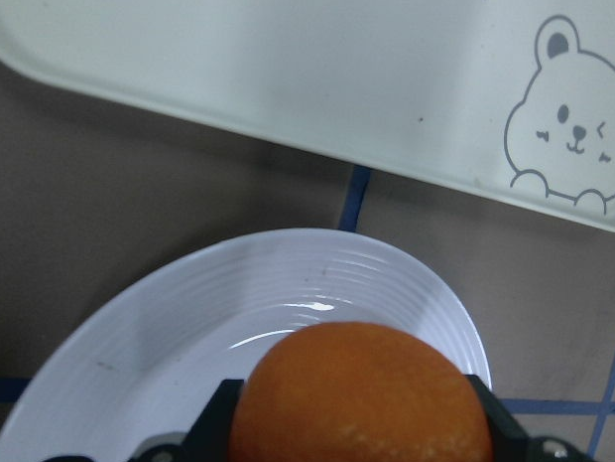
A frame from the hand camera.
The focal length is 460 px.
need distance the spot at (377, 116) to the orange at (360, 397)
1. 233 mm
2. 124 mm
2
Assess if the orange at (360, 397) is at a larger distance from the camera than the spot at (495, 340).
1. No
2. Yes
1
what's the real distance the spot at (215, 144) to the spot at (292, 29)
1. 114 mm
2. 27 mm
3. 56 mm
3
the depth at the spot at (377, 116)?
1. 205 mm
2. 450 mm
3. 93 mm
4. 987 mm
1
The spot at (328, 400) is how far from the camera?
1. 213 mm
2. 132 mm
2
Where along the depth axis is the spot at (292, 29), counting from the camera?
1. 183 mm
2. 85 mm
1
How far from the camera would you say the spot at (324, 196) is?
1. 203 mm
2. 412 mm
1
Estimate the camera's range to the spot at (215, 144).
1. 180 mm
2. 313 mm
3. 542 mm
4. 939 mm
1
